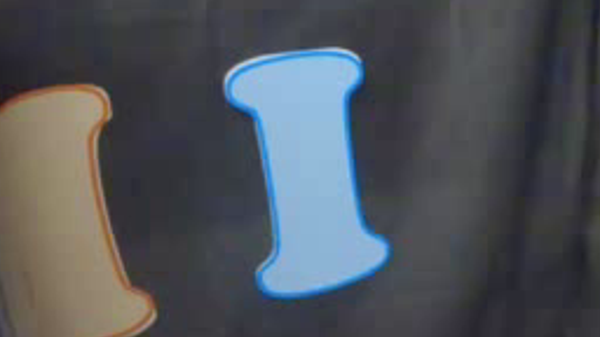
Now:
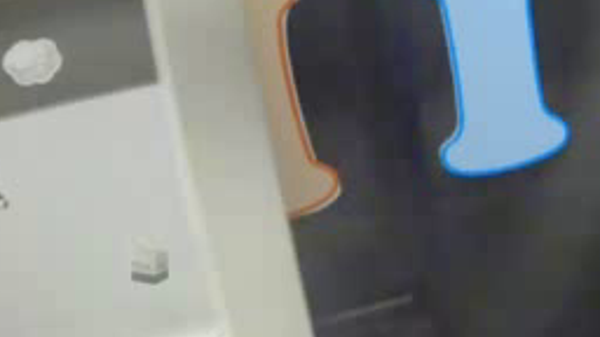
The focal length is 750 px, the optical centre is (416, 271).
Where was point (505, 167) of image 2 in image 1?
[323, 287]
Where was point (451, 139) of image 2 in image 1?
[268, 260]
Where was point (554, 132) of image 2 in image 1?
[374, 249]
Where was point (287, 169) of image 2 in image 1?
[96, 294]
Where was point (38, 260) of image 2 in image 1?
out of view
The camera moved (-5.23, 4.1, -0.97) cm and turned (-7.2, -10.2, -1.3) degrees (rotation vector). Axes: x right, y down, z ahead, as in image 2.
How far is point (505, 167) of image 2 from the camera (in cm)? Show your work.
Same point in image 1: (323, 287)
Lens distortion: too large to triangulate
Depth by eye ≈ 78.7 cm
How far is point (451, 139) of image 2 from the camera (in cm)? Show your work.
Same point in image 1: (268, 260)
Lens distortion: too large to triangulate
Depth by eye ≈ 75.8 cm
